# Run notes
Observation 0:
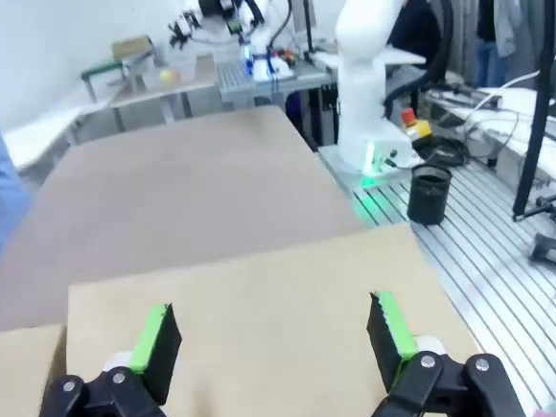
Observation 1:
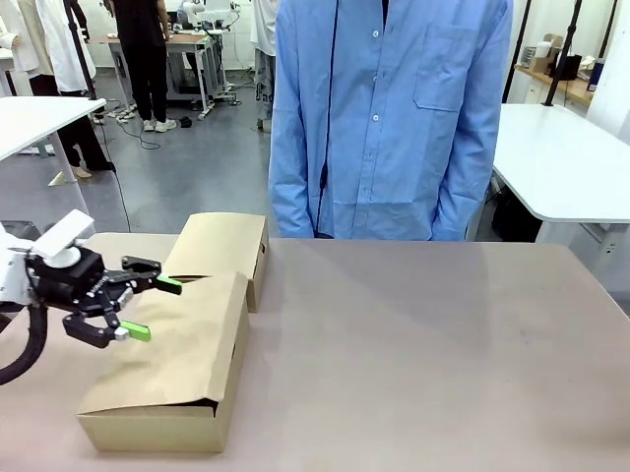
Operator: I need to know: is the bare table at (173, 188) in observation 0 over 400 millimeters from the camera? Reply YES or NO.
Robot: YES
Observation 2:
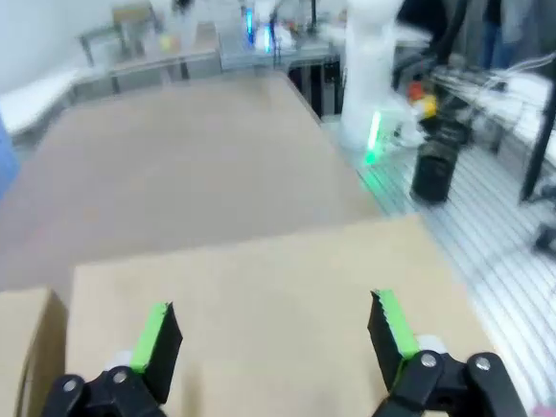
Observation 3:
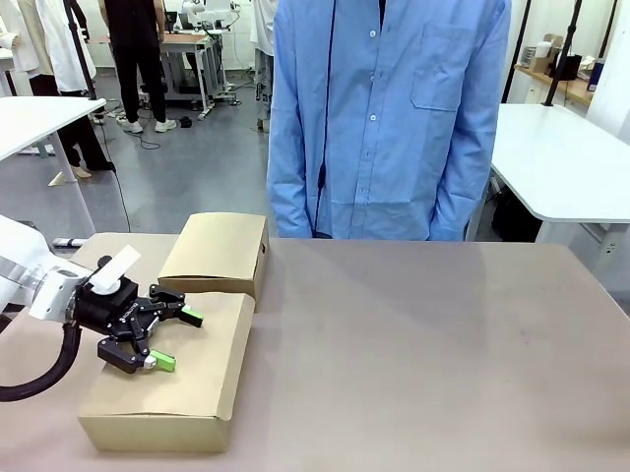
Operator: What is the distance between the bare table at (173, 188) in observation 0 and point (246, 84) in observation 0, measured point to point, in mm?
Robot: 1283
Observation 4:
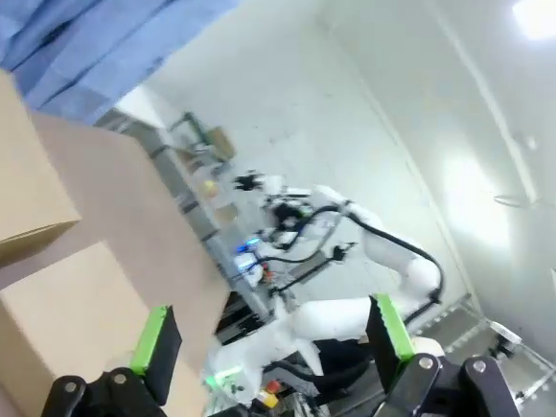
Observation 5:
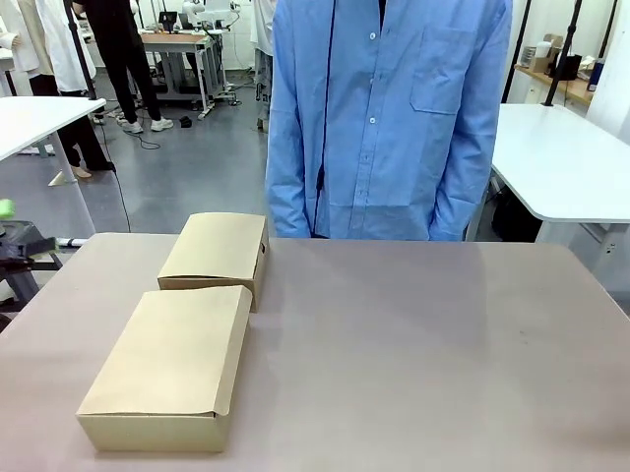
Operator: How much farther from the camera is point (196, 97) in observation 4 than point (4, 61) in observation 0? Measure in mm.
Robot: 1852
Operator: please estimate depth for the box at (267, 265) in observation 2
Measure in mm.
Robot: 243
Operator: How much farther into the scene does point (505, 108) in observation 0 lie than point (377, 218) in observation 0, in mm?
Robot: 181
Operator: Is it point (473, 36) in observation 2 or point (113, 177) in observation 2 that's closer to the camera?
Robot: point (113, 177) in observation 2
